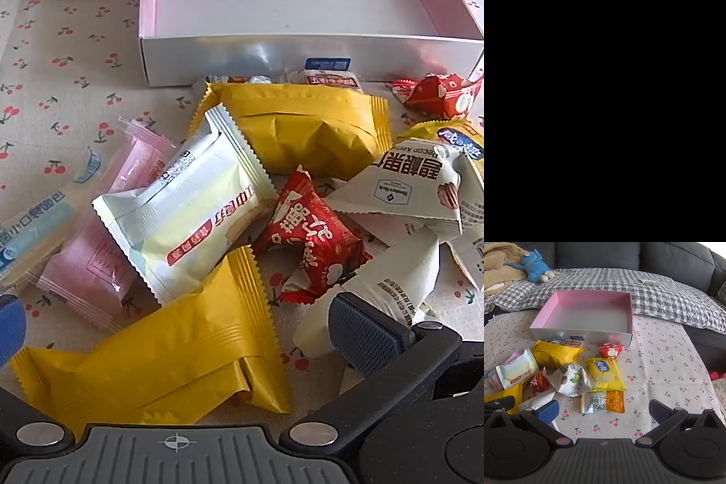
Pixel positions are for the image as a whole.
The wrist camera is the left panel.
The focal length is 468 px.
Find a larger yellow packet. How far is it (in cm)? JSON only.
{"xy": [303, 129], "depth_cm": 23.1}
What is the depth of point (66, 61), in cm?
35.7
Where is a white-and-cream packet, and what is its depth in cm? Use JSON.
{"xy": [190, 210], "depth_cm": 21.7}
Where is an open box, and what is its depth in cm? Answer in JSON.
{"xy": [303, 4], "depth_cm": 36.0}
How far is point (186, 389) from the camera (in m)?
0.16
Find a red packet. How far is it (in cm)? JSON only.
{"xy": [309, 236], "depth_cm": 19.8}
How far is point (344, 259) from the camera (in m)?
0.20
